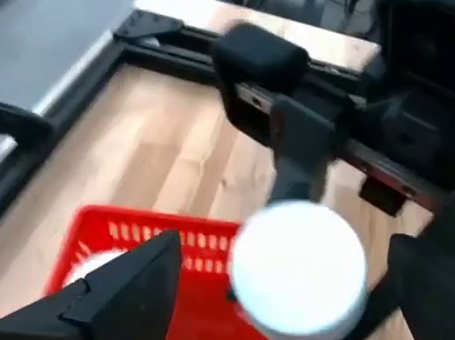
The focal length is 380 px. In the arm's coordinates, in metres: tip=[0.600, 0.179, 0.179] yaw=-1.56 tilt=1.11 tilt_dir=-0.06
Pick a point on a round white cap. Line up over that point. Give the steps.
Round white cap: at (298, 259)
Where the gripper would land: (291, 253)
Gap right in the picture: about 0.000 m
Gap up in the picture: about -0.006 m
Picture right, in the arm's axes = (cos(yaw), sin(yaw)) = (cos(-1.56), sin(-1.56)) = (0.011, -1.000)
Picture up, in the arm's axes = (-sin(yaw), cos(yaw)) = (1.000, 0.011)
Move = gap right * picture right + gap up * picture up = 0.000 * (0.011, -1.000) + (-0.006) * (1.000, 0.011) = (-0.006, 0.000) m
Target = tip + move = (0.600, 0.179) + (-0.006, 0.000) = (0.594, 0.179) m
Length of the move = sqrt((-0.006)^2 + 0.000^2) = 0.006 m
Lined up already (within 0.02 m)? 0.006 < 0.02, so yes
